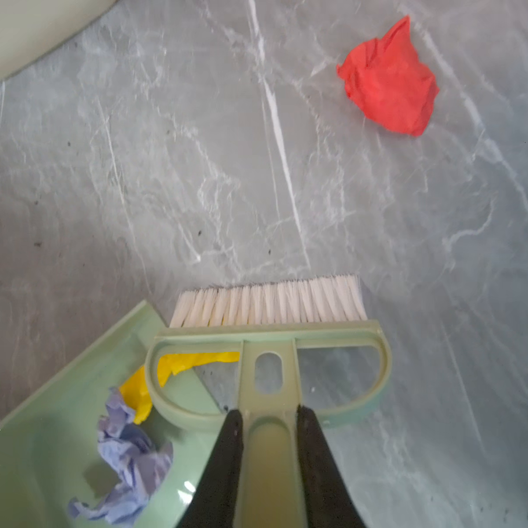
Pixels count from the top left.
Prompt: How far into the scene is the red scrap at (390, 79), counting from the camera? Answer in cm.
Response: 18.5 cm

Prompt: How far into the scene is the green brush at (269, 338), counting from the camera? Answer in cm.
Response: 12.2 cm

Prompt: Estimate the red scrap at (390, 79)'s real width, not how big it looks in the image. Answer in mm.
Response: 54 mm

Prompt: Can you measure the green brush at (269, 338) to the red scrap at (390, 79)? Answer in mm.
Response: 166 mm

